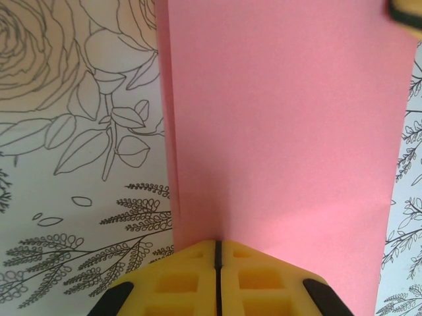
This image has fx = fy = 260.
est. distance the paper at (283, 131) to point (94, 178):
0.063 m
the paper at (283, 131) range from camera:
0.089 m
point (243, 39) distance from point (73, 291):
0.095 m
